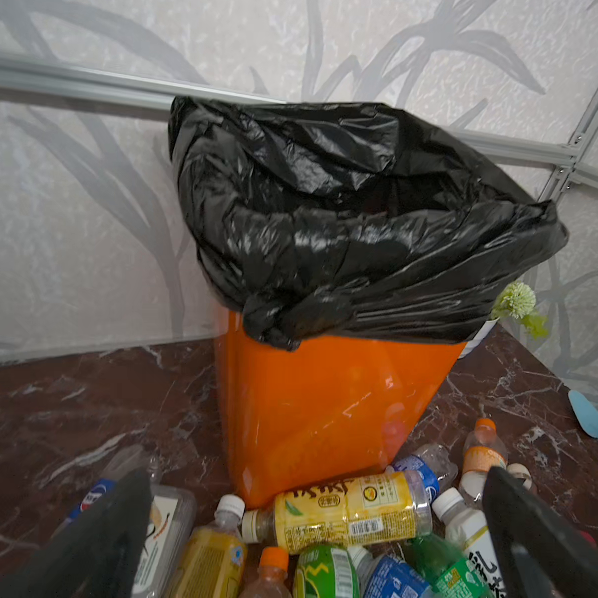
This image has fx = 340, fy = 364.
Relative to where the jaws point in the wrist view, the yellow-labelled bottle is 273 mm down.
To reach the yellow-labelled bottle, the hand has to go right.
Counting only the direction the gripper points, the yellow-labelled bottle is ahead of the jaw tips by 171 mm.
